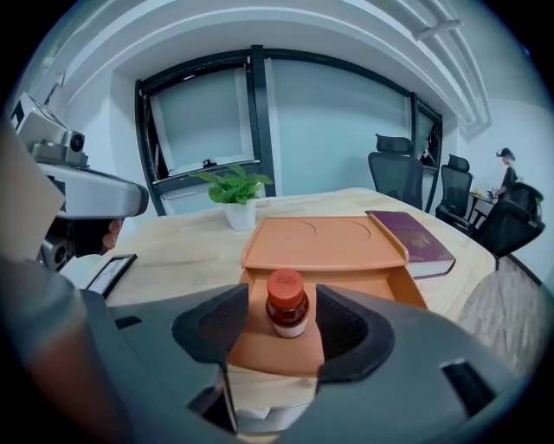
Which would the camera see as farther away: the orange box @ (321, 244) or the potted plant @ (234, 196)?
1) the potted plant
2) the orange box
1
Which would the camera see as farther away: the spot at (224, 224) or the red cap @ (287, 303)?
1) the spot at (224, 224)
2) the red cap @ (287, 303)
1
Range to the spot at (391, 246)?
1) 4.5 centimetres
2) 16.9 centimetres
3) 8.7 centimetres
2
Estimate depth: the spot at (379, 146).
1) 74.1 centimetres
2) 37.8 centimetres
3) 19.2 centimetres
1
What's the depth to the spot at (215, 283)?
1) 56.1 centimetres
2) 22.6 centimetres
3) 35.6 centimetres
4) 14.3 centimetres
2
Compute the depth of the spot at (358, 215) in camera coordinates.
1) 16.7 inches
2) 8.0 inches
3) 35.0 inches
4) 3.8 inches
1
